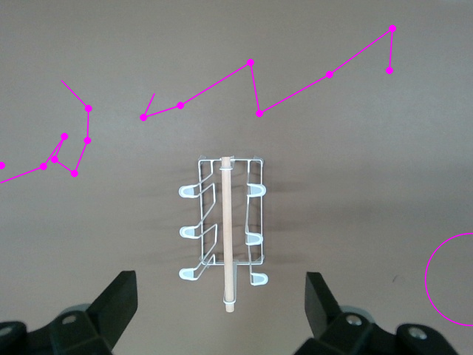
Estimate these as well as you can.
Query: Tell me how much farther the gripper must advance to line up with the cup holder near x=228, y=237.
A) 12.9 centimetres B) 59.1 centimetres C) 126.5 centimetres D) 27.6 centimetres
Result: D
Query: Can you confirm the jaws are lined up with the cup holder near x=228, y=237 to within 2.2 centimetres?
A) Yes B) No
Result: B
